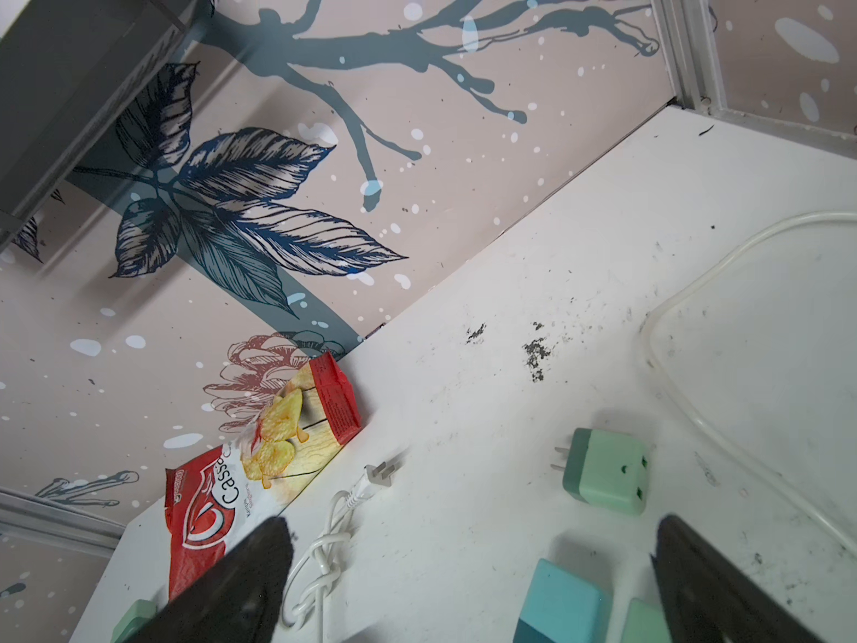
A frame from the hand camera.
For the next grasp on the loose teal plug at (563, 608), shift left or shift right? right
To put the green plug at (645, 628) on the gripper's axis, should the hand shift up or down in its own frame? down
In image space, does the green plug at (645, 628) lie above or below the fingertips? below
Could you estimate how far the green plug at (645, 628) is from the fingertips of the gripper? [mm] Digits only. 146
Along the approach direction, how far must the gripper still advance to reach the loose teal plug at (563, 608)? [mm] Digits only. 51
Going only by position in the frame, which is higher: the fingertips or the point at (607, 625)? the fingertips
